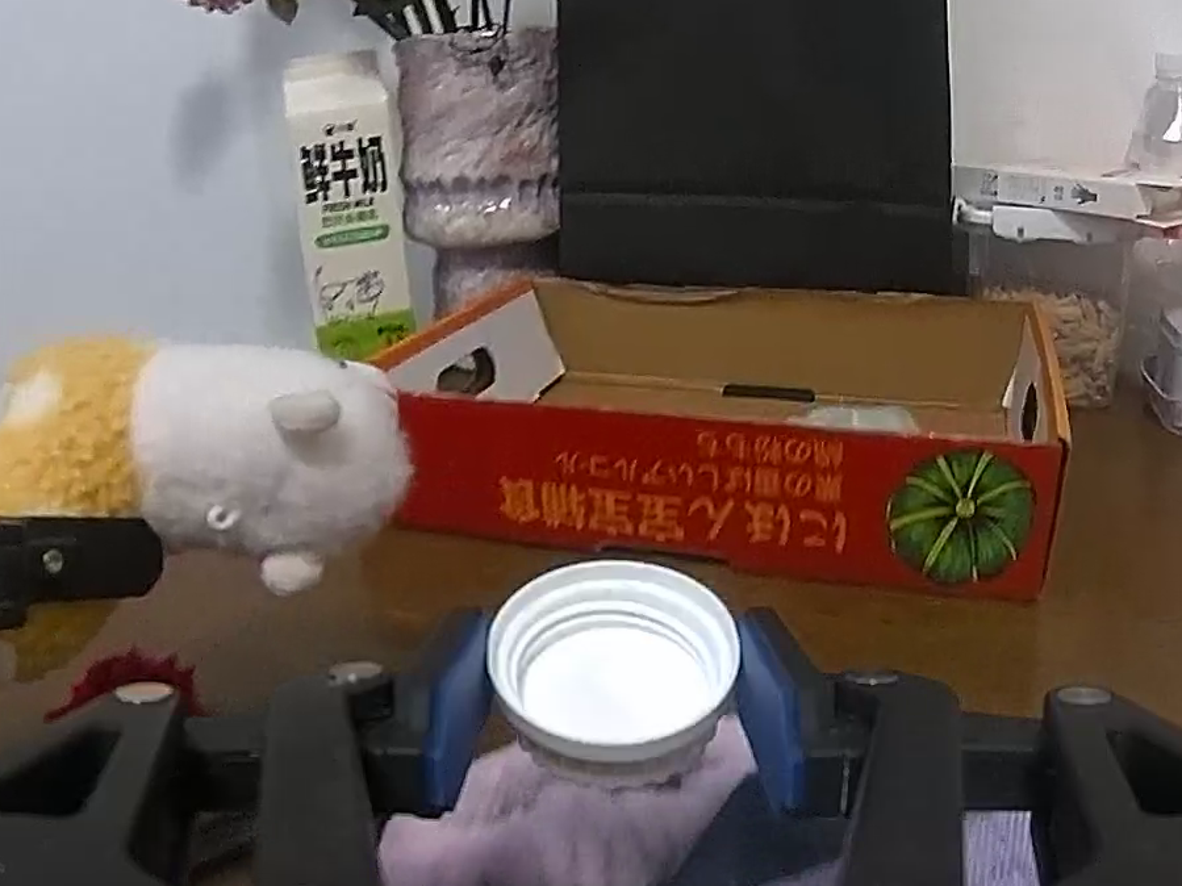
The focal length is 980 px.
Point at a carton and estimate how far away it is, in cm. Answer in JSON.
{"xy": [337, 103], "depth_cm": 61.8}
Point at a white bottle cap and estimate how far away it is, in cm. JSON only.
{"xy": [614, 660], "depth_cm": 13.8}
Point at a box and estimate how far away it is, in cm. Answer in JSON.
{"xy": [585, 417], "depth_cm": 40.0}
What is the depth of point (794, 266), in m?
0.583
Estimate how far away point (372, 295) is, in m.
0.659
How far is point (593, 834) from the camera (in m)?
0.199
